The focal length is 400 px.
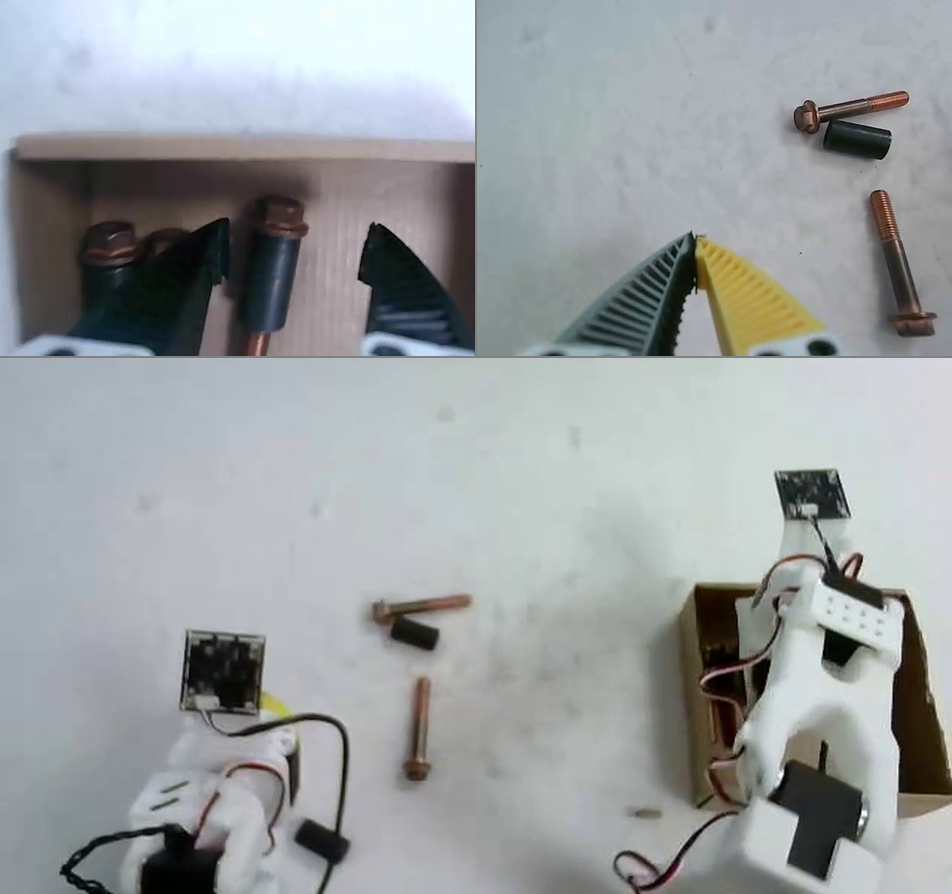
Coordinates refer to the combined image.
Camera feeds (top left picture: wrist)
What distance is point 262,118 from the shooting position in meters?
0.14

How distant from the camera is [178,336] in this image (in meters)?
0.09

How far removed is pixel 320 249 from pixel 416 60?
2.99 inches

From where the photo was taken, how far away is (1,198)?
140 millimetres

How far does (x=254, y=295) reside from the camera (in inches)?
5.30

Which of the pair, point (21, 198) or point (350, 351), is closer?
point (21, 198)

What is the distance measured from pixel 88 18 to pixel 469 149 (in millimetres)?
117

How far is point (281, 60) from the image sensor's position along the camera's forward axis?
13.7 cm

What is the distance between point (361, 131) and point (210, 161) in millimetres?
55

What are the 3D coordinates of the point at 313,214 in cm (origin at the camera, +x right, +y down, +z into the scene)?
(2.7, 1.3, 14.6)

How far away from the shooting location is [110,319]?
89mm

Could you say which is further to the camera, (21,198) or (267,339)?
(267,339)

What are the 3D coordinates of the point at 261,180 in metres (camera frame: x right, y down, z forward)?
(0.008, 0.001, 0.142)

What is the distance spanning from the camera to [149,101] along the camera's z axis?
13.7cm

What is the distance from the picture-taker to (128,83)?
0.444 feet
